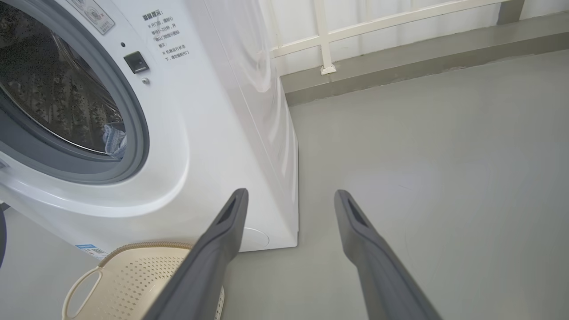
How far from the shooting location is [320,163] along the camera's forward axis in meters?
0.698

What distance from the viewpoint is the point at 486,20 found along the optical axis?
956 millimetres

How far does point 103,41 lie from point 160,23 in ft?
0.276

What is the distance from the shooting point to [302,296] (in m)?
0.431

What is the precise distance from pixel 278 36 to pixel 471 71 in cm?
80.9

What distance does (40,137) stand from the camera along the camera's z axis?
394mm

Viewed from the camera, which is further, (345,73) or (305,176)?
(345,73)

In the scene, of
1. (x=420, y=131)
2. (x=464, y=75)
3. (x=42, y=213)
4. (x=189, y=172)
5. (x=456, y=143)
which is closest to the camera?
(x=189, y=172)

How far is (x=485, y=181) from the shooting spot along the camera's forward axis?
19.41 inches

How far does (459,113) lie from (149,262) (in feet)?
3.188

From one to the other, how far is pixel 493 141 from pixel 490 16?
0.810 m

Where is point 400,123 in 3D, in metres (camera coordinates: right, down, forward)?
(0.391, -0.121, 0.733)

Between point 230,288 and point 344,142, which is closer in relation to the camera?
point 230,288

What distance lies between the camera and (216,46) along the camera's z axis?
254mm

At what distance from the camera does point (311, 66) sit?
42.41 inches

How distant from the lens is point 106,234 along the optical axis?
0.487m

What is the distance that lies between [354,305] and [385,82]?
0.876m

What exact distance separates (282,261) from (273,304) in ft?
0.283

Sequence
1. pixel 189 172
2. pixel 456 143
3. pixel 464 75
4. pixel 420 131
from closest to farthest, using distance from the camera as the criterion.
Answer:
pixel 189 172 → pixel 456 143 → pixel 420 131 → pixel 464 75

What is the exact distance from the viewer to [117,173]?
380mm

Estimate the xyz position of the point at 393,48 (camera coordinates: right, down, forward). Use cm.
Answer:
(54.0, -55.3, 107.3)

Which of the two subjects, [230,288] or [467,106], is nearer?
[230,288]

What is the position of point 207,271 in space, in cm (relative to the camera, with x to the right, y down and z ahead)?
(-2.2, 3.2, 6.4)
